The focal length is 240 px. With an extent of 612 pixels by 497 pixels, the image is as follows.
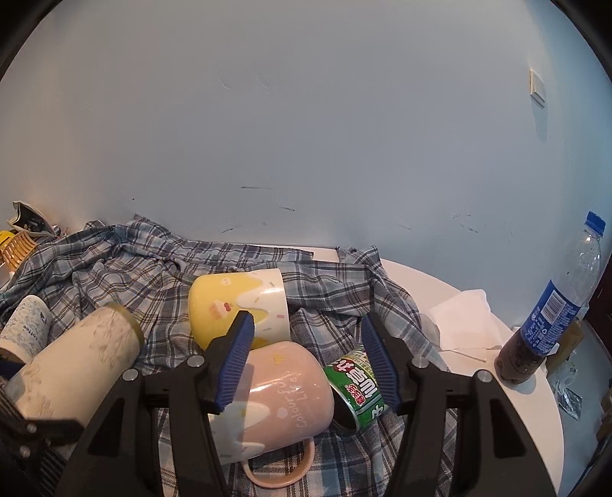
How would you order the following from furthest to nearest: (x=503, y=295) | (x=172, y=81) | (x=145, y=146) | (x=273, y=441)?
(x=503, y=295)
(x=145, y=146)
(x=172, y=81)
(x=273, y=441)

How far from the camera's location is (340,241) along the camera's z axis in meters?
0.473

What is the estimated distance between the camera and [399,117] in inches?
13.72

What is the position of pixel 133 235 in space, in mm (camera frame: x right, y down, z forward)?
(-340, -40, 376)

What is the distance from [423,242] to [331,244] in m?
0.220

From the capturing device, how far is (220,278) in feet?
0.725

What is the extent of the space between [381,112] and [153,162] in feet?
1.411

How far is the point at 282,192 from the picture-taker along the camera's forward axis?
0.414 meters

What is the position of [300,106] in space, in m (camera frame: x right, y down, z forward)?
(-0.007, -0.249, 0.335)

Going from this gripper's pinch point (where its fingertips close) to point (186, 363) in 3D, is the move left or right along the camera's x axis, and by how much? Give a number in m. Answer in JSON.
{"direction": "left", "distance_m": 0.044}

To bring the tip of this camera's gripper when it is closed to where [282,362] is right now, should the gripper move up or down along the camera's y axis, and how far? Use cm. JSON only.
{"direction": "down", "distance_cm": 3.6}

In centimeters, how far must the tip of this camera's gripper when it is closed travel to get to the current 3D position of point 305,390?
5.1

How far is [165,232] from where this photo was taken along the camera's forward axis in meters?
0.413

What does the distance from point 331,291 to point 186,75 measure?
43.4cm

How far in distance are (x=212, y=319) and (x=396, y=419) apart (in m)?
0.197

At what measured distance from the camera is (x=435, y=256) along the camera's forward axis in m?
0.513

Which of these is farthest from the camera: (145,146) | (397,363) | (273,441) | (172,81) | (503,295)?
(503,295)

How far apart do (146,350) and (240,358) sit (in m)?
0.206

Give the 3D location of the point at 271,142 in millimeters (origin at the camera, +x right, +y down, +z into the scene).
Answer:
(-57, -193, 366)

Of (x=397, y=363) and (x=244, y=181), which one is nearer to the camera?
(x=397, y=363)

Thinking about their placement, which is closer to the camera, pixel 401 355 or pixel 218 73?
pixel 401 355

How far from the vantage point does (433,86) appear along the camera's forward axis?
12.24 inches

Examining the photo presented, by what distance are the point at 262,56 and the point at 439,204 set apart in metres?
0.455

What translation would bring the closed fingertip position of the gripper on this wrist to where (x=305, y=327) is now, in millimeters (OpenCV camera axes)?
(-1, 47, 134)

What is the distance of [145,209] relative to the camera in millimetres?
401

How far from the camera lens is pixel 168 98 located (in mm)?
296

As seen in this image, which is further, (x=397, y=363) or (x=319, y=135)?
(x=319, y=135)
